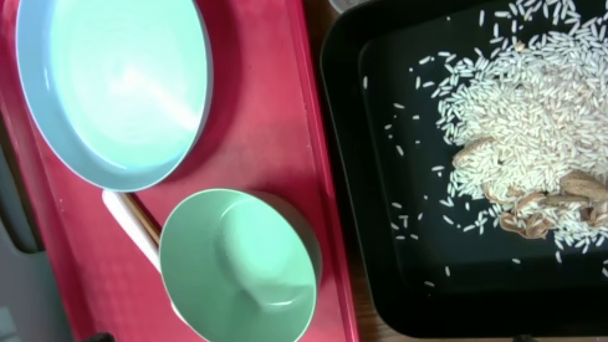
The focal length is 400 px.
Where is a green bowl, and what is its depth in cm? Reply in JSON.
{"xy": [239, 251], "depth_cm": 31.3}
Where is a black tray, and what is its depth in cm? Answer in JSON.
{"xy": [537, 297], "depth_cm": 23.8}
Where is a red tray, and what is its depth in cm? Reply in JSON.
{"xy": [259, 152], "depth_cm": 28.8}
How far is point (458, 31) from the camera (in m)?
0.22
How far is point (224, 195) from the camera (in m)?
0.27
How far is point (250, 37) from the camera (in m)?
0.27
